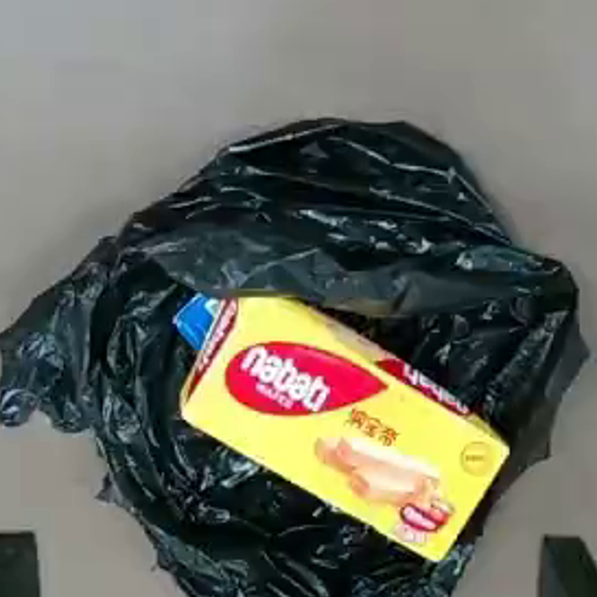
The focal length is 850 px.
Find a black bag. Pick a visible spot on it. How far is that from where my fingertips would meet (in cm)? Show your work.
Where the fingertips would meet: pixel (293, 550), depth ≈ 15.6 cm
Black bag: pixel (361, 219), depth ≈ 56.9 cm
Forward = object depth - fingertip depth = 56.9 - 15.6 = 41.3 cm
Right of the fingertips ≈ 2.4 cm
Down from the fingertips ≈ -8.7 cm
Total distance = sqrt(forward^2 + right^2 + down^2) = sqrt(41.3^2 + 2.4^2 + (-8.7)^2) = 42.3 cm
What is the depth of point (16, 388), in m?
0.623
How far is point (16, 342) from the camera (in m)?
0.608
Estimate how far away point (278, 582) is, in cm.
61.5
